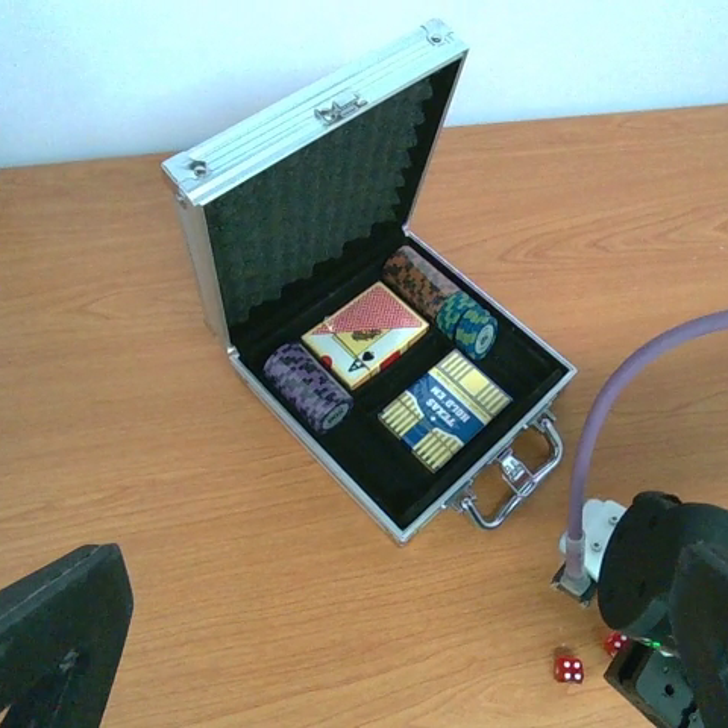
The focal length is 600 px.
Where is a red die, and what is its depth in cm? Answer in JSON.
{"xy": [569, 668], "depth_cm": 40.0}
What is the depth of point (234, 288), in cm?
43.4
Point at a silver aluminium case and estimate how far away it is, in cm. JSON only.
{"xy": [205, 173], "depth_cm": 30.6}
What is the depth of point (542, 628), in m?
0.425
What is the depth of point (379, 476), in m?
0.456
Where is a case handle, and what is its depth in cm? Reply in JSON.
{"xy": [517, 476], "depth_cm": 46.4}
